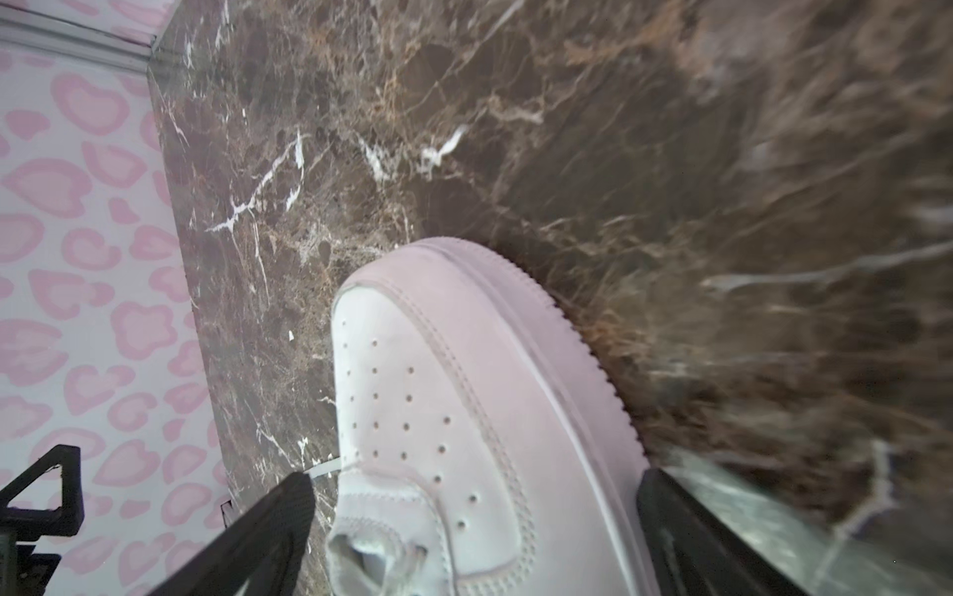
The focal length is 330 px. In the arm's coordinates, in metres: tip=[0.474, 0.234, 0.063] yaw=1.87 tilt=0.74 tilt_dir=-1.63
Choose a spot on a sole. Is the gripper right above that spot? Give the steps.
Sole: at (587, 404)
Going straight down, the gripper lands at: (472, 489)
Error right in the picture ≈ 0.020 m
Error up in the picture ≈ 0.019 m
Picture right, in the arm's axes = (cos(yaw), sin(yaw)) = (cos(1.87), sin(1.87)) = (-0.295, 0.956)
Picture up, in the arm's axes = (-sin(yaw), cos(yaw)) = (-0.956, -0.295)
Move = error right × picture right + error up × picture up = 0.020 × (-0.295, 0.956) + 0.019 × (-0.956, -0.295) = (-0.024, 0.014) m
New position = tip + move = (0.474, 0.234) + (-0.024, 0.014) = (0.450, 0.248) m
Distance to move = √((-0.024)² + 0.014²) = 0.028 m
Lined up (within 0.02 m)? 0.028 ≥ 0.02, so no
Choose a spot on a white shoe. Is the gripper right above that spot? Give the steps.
White shoe: at (491, 448)
Going straight down, the gripper lands at: (472, 489)
Error right in the picture ≈ 0.004 m
Error up in the picture ≈ 0.012 m
Picture right, in the arm's axes = (cos(yaw), sin(yaw)) = (cos(1.87), sin(1.87)) = (-0.295, 0.956)
Picture up, in the arm's axes = (-sin(yaw), cos(yaw)) = (-0.956, -0.295)
Move = error right × picture right + error up × picture up = 0.004 × (-0.295, 0.956) + 0.012 × (-0.956, -0.295) = (-0.013, 0.000) m
New position = tip + move = (0.474, 0.234) + (-0.013, 0.000) = (0.461, 0.234) m
Distance to move = √((-0.013)² + 0.000²) = 0.013 m
Lined up (within 0.02 m)? 0.013 < 0.02, so yes
